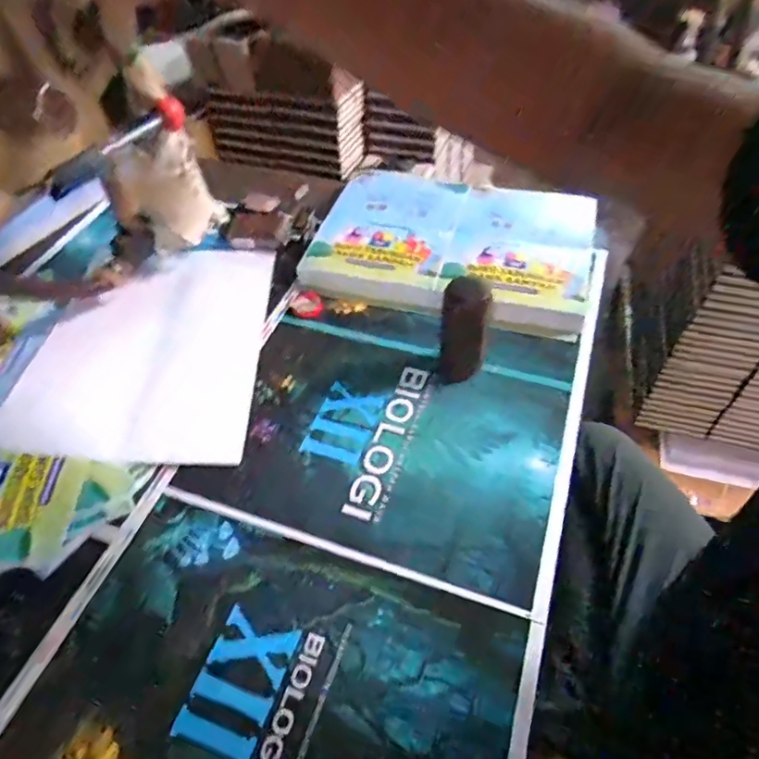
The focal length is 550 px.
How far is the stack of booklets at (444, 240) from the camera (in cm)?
64.4
